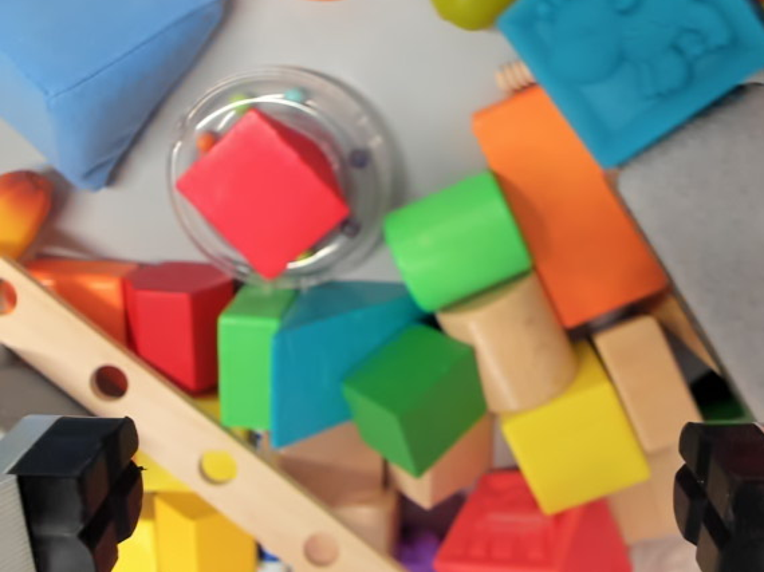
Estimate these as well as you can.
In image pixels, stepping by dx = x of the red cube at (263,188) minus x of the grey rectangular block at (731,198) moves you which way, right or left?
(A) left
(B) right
A
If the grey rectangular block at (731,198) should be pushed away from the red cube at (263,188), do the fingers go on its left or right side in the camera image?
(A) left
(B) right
A
